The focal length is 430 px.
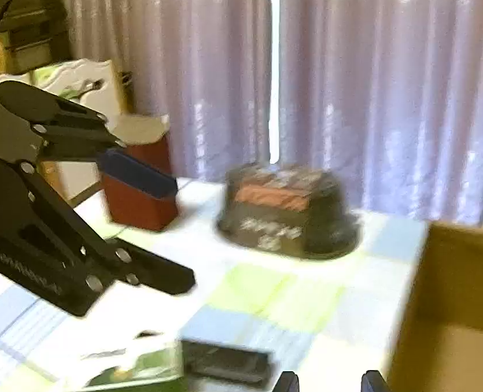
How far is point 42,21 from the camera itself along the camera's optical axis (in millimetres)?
1850

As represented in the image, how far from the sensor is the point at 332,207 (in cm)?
55.4

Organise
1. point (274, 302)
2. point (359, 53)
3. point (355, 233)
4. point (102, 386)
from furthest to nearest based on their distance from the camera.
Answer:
point (359, 53) → point (355, 233) → point (274, 302) → point (102, 386)

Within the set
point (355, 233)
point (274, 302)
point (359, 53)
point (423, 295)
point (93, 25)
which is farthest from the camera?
point (93, 25)

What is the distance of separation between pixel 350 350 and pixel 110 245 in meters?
0.314

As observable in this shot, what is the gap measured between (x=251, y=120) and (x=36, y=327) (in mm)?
1297

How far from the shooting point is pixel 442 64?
49.12 inches

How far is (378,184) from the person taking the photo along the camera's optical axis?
1562 mm

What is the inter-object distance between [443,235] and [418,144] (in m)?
1.124

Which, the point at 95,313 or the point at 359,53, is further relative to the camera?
the point at 359,53

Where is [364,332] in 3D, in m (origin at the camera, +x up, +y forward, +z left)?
(-0.145, 0.434, -0.131)

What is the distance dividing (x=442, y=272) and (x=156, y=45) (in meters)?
1.587

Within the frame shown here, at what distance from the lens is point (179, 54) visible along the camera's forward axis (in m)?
1.672

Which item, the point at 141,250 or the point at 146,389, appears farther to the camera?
the point at 146,389

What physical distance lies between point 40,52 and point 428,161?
180.4cm

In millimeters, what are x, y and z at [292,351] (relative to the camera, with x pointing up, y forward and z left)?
(-159, 420, -50)

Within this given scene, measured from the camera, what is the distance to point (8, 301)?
53.6cm

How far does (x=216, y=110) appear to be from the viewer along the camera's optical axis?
5.650 ft

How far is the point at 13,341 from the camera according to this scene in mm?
467

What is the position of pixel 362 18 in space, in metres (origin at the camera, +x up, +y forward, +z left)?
(0.617, 1.342, -0.377)

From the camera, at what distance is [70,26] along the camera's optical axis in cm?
195.6

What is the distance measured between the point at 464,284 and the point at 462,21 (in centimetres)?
110.2

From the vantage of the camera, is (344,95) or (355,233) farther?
(344,95)
